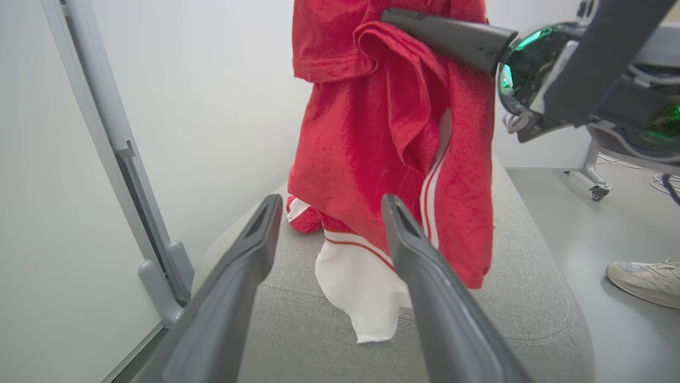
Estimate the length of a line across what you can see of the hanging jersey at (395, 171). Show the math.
Physical size ≈ 15.7 cm
Edges: (290, 170), (491, 172)
Size in pixels = √((491 − 290)² + (172 − 170)²) = 201 px
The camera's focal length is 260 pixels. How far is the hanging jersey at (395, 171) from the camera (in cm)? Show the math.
Depth = focal length × physical size / size in pixels = 260 × 15.7 / 201 = 20.3 cm
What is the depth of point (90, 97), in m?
0.457
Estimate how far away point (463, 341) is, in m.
0.050
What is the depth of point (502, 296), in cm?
28.7
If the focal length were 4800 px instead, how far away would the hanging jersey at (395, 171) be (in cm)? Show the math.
Depth = focal length × physical size / size in pixels = 4800 × 15.7 / 201 = 374.9 cm
